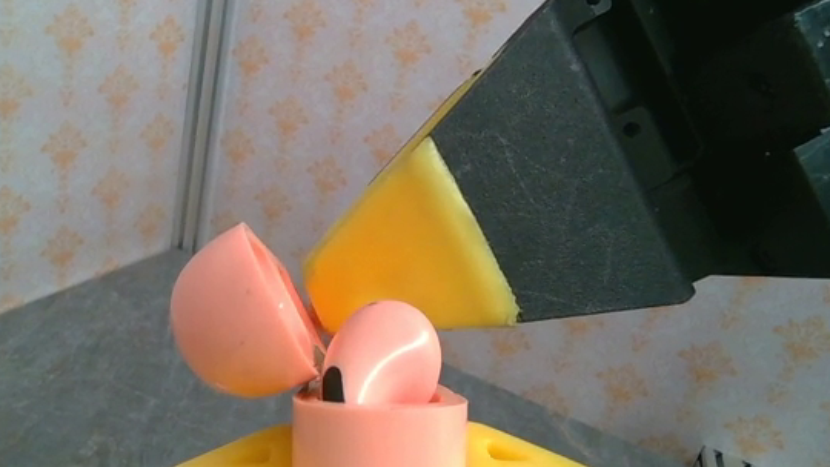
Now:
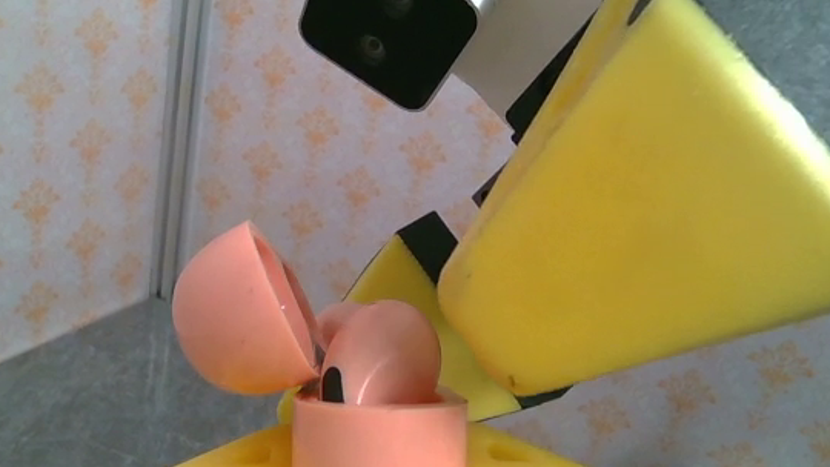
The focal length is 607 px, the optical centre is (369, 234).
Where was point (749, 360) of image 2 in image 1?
[774, 333]
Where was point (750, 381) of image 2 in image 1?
[773, 355]
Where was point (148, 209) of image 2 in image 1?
[172, 160]
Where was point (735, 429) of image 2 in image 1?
[754, 402]
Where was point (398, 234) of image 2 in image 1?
moved
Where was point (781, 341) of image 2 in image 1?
[808, 316]
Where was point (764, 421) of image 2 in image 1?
[785, 395]
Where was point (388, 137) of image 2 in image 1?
[417, 95]
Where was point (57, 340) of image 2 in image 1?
[82, 285]
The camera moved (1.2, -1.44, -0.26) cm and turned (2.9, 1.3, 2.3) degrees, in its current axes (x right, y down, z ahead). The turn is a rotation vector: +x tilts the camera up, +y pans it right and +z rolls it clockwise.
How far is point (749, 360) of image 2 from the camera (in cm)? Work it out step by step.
In image 1: (774, 333)
Lens distortion: small
Corrected for the turn = (774, 333) rotated by (-2.9, -1.3, -2.3) degrees = (762, 347)
Shift in x = 762 − 749 = 13 px
Pixels from centre = 762 − 369 = 393 px
Depth = (focal length × move right − pixels from centre × move ahead) / shift = (607 × 1.2 − 393 × (-0.26)) / 13 = (728.4 − (-102.18)) / 13 = 830.58 / 13 = 63.9 cm
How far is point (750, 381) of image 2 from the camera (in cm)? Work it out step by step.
In image 1: (773, 355)
Lens distortion: small
Corrected for the turn = (773, 355) rotated by (-2.9, -1.3, -2.3) degrees = (763, 369)
Shift in x = 763 − 750 = 13 px
Pixels from centre = 763 − 369 = 394 px
Depth = (focal length × move right − pixels from centre × move ahead) / shift = (607 × 1.2 − 394 × (-0.26)) / 13 = (728.4 − (-102.44)) / 13 = 830.84 / 13 = 63.9 cm
